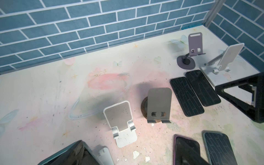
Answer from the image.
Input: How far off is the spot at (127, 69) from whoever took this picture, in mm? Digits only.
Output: 409
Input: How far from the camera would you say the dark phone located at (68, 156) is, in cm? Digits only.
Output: 7.2
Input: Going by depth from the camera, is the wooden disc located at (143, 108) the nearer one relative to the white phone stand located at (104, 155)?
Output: no
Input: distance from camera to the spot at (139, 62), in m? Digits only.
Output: 0.428
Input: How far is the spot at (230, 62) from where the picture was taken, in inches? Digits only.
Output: 13.8
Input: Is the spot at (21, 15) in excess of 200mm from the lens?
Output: yes
